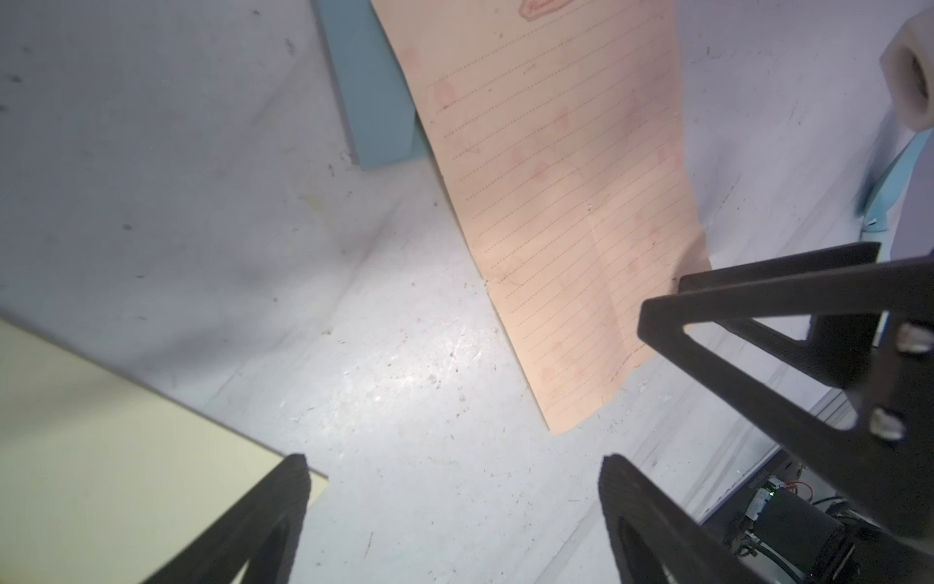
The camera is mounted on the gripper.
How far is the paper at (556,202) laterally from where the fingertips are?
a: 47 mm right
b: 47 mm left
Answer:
a
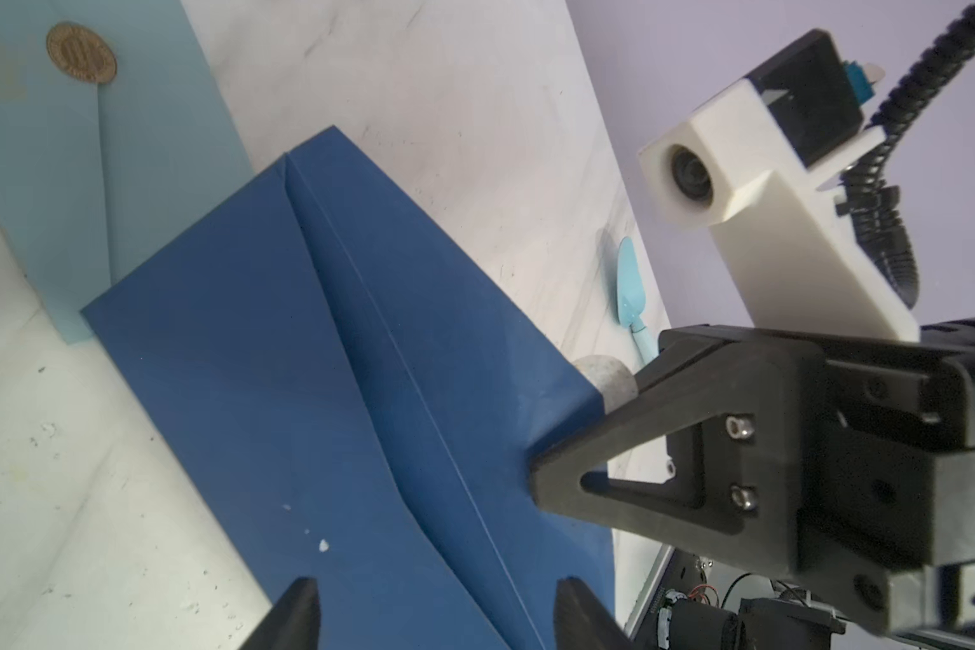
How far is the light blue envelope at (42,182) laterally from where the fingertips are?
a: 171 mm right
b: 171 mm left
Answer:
b
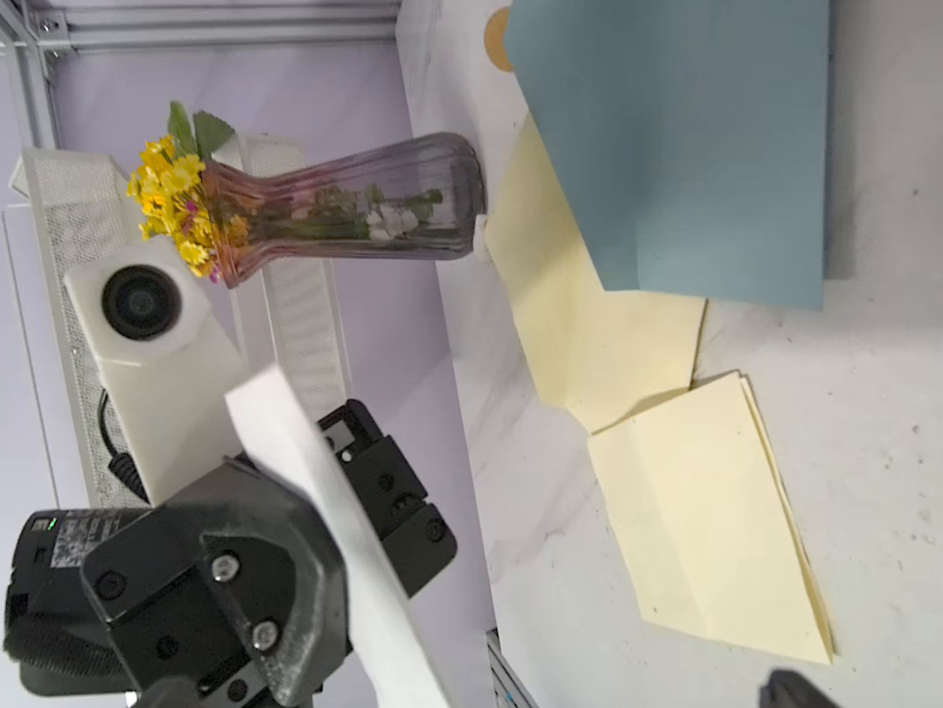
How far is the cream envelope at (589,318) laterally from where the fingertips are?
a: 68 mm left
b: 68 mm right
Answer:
b
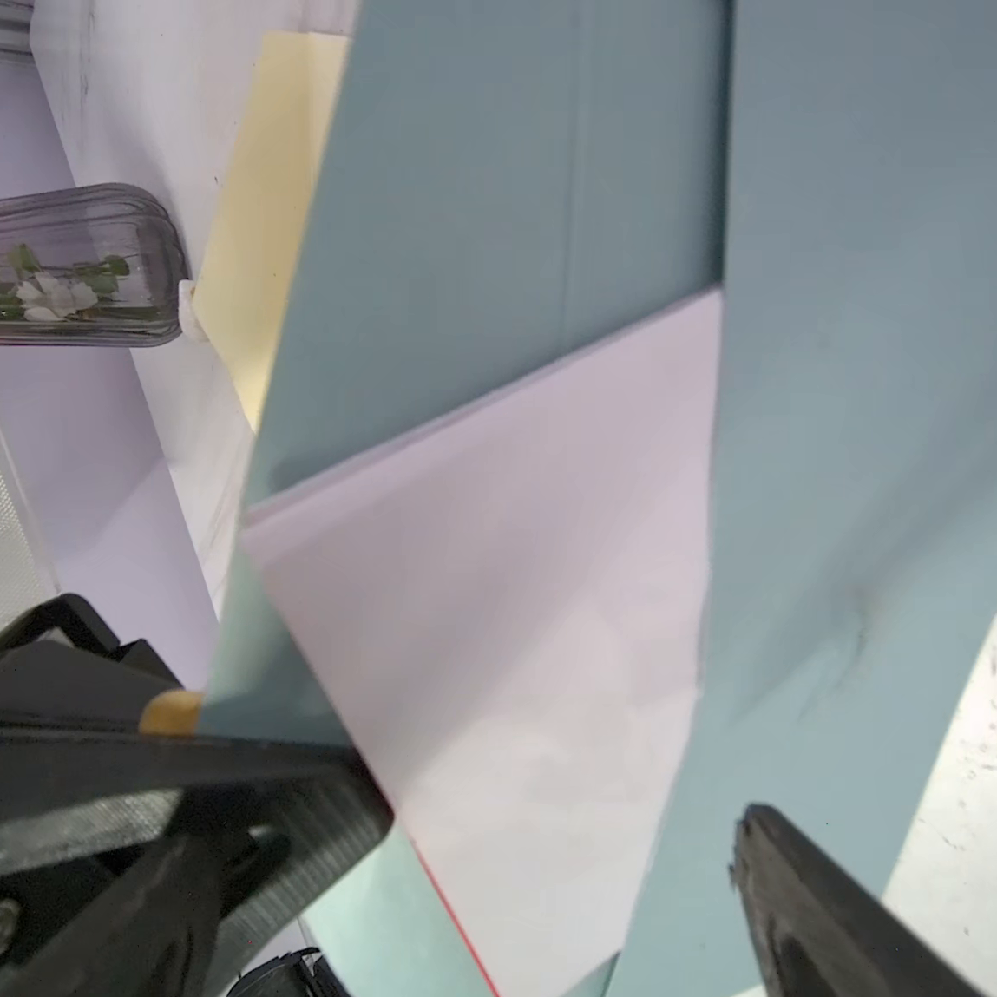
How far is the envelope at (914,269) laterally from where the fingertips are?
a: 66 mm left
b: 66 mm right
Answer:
b
